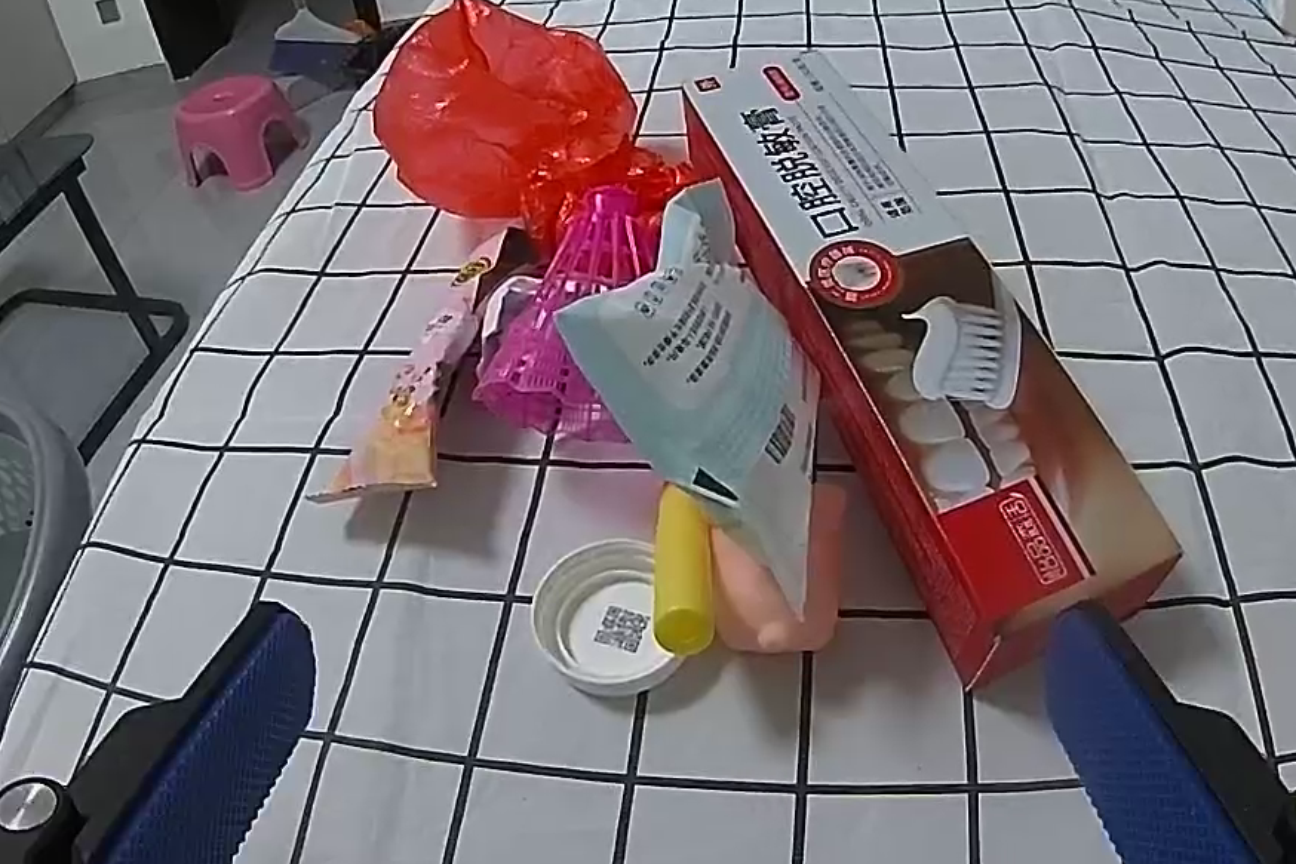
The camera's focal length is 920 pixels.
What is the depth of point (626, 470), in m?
0.263
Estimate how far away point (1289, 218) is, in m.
0.319
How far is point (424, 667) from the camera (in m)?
0.221
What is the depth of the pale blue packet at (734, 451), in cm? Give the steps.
True span ≈ 7.3 cm
Endpoints: (647, 275), (809, 600)
Span in the image = sqrt((809 - 647)^2 + (600 - 275)^2) = 363 px
Distance from the camera = focal length * true span / span in the image = 920 * 7.3 / 363 = 18.5 cm
